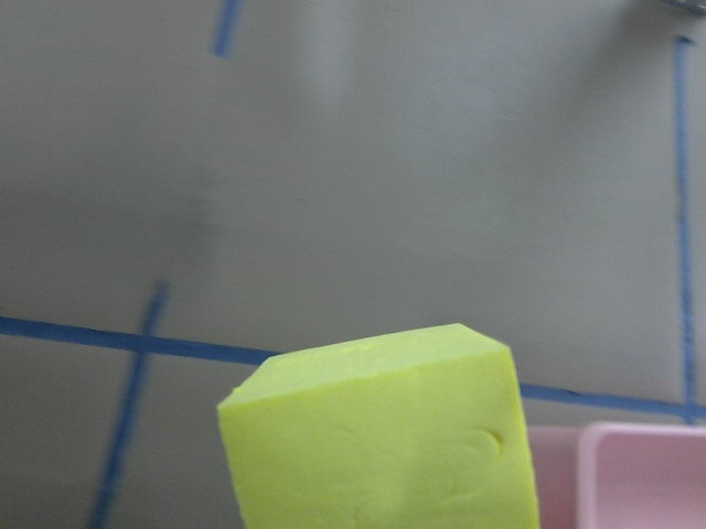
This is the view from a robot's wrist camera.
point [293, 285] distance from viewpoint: 0.33 m
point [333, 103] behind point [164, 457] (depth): 0.07 m
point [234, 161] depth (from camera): 0.34 m
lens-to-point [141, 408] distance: 0.30 m
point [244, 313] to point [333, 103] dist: 0.16 m
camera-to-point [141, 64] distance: 0.34 m
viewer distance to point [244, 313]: 0.32 m
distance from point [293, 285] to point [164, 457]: 0.13 m
